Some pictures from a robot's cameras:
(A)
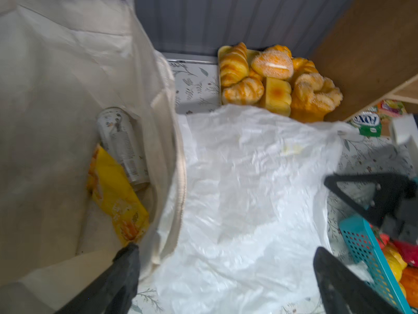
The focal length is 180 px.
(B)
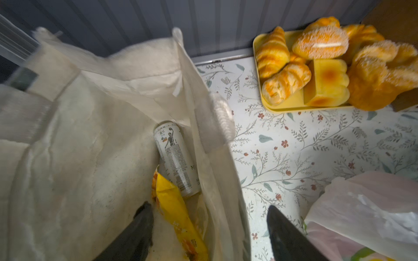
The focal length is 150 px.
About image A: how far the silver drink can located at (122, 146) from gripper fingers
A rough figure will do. 30cm.
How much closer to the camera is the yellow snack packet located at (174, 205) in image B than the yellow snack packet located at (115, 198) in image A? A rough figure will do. 5cm.
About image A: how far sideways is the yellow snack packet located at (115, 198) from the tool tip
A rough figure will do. 16cm to the left.
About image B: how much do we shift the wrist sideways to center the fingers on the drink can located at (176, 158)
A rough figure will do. 6cm to the left.
